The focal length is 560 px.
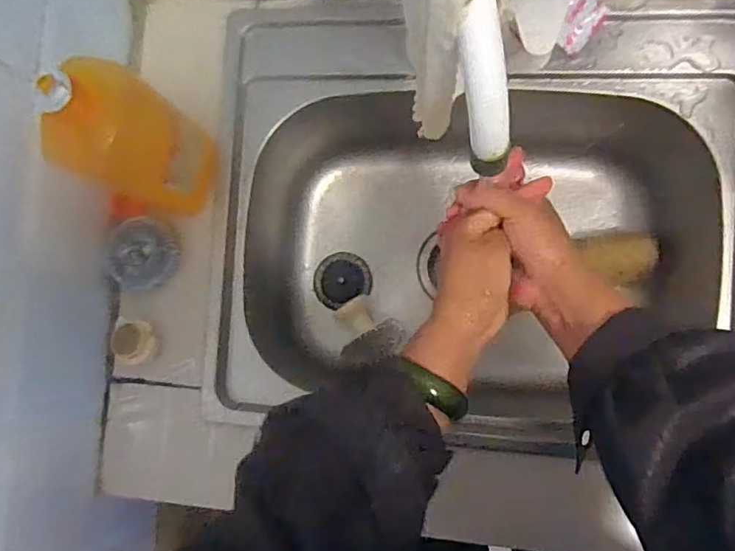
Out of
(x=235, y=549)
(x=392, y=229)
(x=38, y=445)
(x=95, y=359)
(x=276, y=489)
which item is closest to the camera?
(x=235, y=549)

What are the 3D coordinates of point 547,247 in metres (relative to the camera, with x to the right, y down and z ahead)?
(0.134, -0.020, 0.417)

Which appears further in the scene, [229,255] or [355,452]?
[229,255]

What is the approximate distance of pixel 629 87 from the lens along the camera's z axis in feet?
1.811

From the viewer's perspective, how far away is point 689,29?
0.537 meters

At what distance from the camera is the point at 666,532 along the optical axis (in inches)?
11.98

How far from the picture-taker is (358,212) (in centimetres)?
74.5

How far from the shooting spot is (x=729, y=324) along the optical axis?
517 mm

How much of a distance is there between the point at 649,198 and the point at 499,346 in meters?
0.246

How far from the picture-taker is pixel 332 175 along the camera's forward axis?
0.728 metres

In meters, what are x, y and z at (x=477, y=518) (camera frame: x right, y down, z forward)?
(0.105, 0.233, 0.520)

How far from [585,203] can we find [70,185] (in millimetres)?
573

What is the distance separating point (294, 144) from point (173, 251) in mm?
204

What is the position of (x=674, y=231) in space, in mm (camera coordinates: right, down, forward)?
(353, -50, 646)

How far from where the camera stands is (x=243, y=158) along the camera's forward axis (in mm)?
607

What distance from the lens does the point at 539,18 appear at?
0.457m

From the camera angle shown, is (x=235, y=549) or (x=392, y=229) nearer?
(x=235, y=549)

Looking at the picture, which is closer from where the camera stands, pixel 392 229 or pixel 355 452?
pixel 355 452

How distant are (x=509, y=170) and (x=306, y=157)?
32.4 centimetres

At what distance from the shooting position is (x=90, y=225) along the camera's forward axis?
558mm

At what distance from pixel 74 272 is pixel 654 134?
25.23 inches

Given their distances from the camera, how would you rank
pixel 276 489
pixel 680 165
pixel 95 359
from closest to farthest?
pixel 276 489 < pixel 95 359 < pixel 680 165

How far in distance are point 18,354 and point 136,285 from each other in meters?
0.136
